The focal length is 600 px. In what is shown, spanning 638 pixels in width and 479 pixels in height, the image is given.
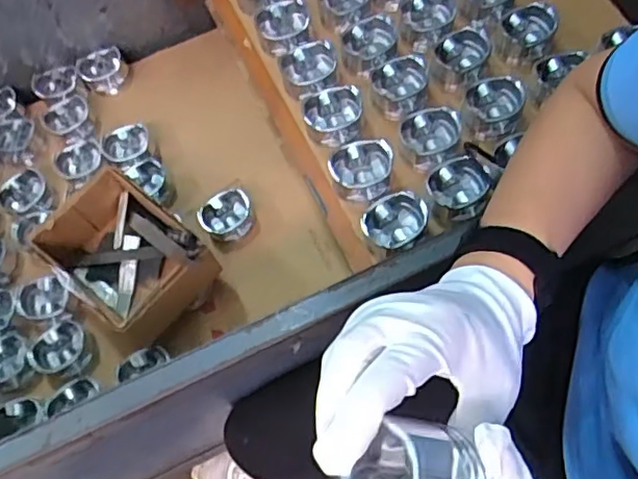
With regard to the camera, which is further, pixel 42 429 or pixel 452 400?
pixel 42 429

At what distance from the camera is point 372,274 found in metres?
0.453

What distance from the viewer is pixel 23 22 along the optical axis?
37.28 inches

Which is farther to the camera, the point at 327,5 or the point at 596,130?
the point at 327,5

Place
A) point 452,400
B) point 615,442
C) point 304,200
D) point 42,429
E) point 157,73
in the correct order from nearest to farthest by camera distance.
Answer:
point 452,400 < point 615,442 < point 42,429 < point 304,200 < point 157,73

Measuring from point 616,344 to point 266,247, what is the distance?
612 millimetres

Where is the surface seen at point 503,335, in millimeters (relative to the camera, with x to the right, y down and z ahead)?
(101, 53, 319)

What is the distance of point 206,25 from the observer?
3.526ft

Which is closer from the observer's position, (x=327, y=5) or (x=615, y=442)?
(x=615, y=442)

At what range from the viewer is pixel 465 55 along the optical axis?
772 millimetres

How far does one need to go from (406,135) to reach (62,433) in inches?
19.50

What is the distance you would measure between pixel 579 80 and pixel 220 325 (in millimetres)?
623

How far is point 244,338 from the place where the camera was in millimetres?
440

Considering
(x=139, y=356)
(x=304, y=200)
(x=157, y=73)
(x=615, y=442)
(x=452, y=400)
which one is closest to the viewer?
(x=452, y=400)

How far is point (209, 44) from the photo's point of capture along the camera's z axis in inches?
42.22

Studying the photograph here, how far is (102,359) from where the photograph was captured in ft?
2.832

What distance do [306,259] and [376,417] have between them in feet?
2.131

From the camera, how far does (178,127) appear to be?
102.6 centimetres

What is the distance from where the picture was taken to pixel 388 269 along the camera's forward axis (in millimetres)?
454

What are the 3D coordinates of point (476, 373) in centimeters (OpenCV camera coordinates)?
(8.0, 6.8, 30.0)

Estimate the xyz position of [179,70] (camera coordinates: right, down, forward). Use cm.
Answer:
(-24.8, -30.2, 108.3)

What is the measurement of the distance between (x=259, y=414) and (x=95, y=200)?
40.0 centimetres

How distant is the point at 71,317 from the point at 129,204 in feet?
0.586
